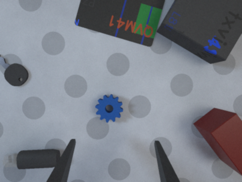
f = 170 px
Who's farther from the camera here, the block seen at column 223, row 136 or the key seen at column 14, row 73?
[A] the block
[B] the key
B
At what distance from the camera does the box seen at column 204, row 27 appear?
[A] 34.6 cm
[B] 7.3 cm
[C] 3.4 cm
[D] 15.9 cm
D
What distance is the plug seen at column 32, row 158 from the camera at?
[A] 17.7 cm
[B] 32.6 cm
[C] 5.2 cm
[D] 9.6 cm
A
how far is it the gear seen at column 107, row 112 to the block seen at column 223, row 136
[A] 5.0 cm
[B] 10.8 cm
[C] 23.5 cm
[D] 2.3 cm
B
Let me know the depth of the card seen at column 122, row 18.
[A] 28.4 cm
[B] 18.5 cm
B
